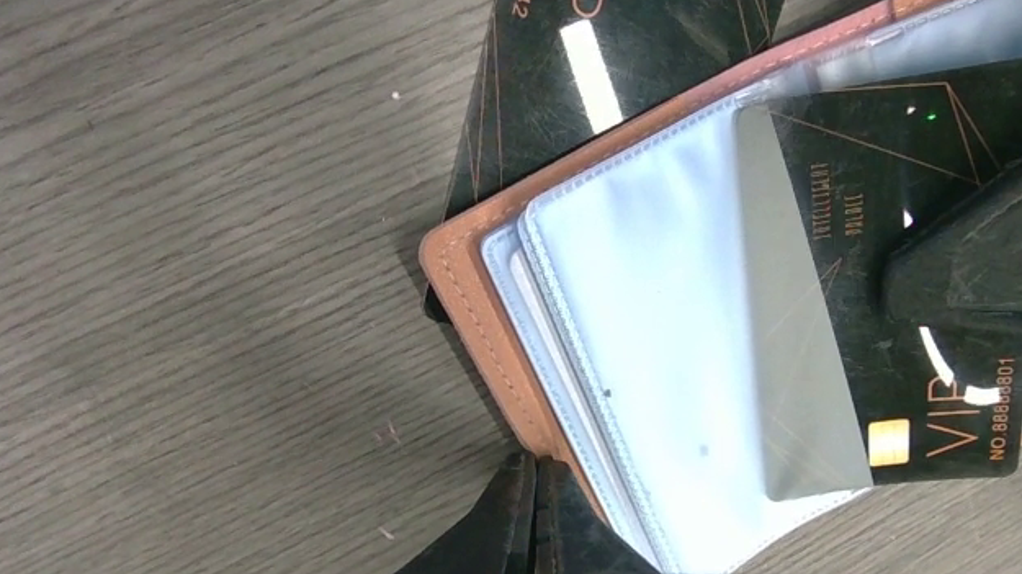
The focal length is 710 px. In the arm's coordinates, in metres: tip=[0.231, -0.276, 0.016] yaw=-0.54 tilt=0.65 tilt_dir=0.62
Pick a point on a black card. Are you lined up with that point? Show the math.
Black card: pixel (893, 146)
Where the gripper would land if it went straight down: (524, 466)
Gap right in the image ≈ 0.068 m
Gap up in the image ≈ 0.065 m
Image right, in the arm's axes = (cos(yaw), sin(yaw)) = (cos(-0.54), sin(-0.54)) = (0.858, -0.514)
Image up, in the arm's axes = (-sin(yaw), cos(yaw)) = (0.514, 0.858)
Move = gap right × image right + gap up × image up = 0.068 × (0.858, -0.514) + 0.065 × (0.514, 0.858) = (0.092, 0.021) m
Goal = tip + move = (0.231, -0.276) + (0.092, 0.021) = (0.323, -0.255) m
Length of the move = √(0.092² + 0.021²) = 0.094 m
Lined up (within 0.02 m)? 0.094 ≥ 0.02, so no
